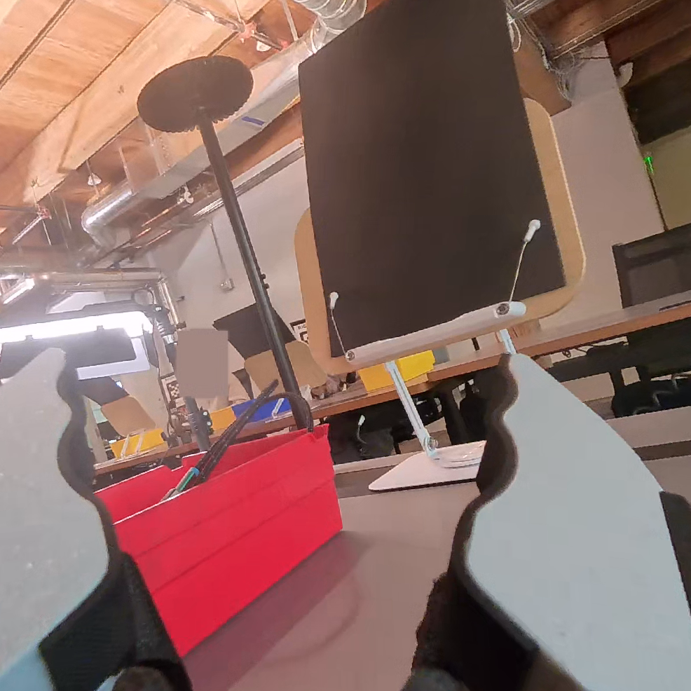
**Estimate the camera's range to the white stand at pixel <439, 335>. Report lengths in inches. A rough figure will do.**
25 in

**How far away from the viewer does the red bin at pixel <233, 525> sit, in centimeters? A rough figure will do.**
41 cm

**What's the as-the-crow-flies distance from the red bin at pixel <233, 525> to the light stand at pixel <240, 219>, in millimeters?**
1660 mm

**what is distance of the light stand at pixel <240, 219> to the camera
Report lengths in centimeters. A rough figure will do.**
194 cm

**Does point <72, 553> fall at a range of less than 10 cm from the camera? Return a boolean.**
True

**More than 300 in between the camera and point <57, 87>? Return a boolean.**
False

